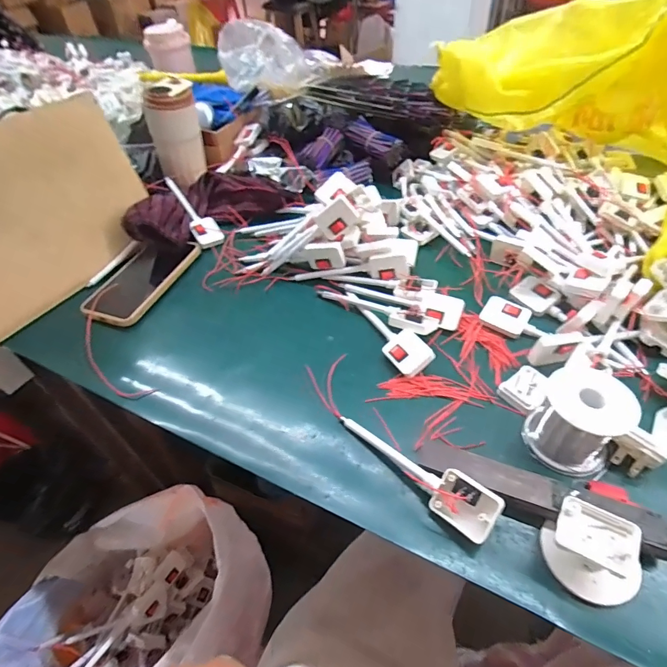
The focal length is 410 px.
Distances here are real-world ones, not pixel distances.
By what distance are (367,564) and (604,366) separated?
379 mm

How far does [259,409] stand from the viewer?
1.361 feet

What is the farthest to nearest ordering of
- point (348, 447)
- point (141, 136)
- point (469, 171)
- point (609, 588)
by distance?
point (141, 136), point (469, 171), point (348, 447), point (609, 588)

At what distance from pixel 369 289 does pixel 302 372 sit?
144 millimetres

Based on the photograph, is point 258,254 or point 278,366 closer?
point 278,366

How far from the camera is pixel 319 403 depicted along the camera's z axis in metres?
0.41

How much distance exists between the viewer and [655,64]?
544 mm

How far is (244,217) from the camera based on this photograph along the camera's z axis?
0.59 meters

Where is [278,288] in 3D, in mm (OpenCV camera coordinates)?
(-71, -58, 524)

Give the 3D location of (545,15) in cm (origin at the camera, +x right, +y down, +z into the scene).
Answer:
(28.6, -42.8, 55.3)

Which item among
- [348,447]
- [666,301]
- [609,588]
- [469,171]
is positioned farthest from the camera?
[469,171]

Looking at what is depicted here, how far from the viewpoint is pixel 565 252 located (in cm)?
51.7

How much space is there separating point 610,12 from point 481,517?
62.3cm

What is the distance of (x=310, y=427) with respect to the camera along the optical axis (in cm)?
39.3

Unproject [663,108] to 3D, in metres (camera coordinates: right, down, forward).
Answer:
(0.460, -0.315, 0.572)

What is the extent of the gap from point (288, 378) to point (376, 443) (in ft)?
0.41

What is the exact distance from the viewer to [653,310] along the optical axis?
430 millimetres

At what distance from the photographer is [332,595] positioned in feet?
1.72

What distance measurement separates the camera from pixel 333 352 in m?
0.45

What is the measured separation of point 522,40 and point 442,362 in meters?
0.47

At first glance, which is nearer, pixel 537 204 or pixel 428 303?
pixel 428 303

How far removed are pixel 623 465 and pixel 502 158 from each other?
0.48 metres

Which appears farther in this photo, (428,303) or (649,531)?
(428,303)
